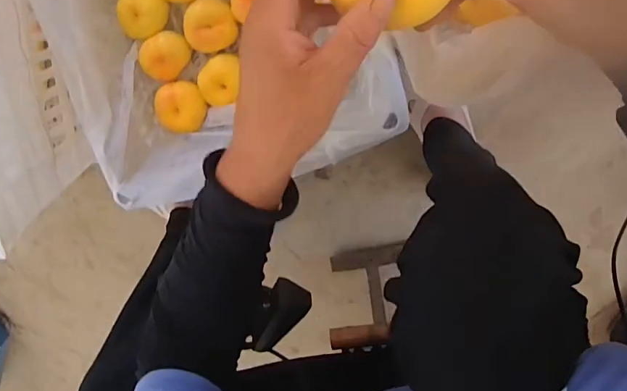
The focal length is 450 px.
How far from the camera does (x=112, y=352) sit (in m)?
0.391

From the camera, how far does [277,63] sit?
0.218 m

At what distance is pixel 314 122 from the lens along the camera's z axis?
0.236m

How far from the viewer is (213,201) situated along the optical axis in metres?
0.261

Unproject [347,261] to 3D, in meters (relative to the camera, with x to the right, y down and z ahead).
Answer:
(0.055, 0.108, 0.717)

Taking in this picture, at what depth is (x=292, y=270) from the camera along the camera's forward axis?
0.754 metres

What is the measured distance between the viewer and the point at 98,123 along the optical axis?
474mm

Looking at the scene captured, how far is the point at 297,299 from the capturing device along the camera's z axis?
350 mm

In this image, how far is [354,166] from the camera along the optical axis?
68.2cm

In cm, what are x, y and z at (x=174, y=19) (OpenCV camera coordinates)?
(-18.8, -22.9, 53.9)

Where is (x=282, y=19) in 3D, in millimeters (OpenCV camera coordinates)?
(-16, -89, 212)

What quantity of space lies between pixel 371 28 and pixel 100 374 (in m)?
0.383

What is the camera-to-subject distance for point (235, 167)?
0.248 meters
